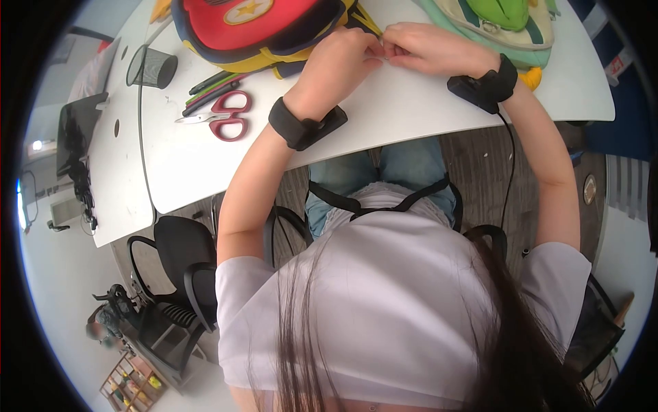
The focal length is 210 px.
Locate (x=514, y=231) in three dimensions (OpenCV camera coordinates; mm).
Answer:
(952, 154, 880)

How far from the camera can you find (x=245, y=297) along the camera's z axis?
0.195m

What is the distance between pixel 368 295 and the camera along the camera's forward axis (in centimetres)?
15.7

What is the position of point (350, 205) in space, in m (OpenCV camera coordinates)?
(0.013, 0.003, 0.351)

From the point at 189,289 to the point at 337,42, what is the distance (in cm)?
76.9

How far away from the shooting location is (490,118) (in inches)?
8.96

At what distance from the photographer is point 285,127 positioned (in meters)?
0.176

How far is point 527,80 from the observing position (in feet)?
0.545

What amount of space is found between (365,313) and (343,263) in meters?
0.056

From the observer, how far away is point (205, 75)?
27.3cm

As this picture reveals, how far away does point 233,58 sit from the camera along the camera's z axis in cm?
17.5

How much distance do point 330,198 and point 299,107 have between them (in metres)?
0.247

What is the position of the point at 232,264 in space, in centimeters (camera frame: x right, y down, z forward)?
(-12.8, 7.0, 21.5)

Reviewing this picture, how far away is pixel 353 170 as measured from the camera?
1.554ft

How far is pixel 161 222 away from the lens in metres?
0.743
